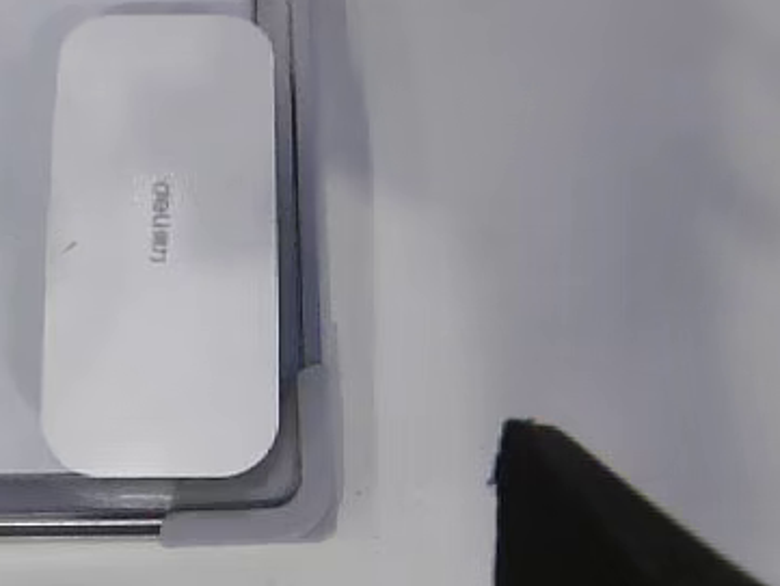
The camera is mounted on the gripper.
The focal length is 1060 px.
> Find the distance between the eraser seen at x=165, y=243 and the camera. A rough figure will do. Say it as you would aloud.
Eleven inches.
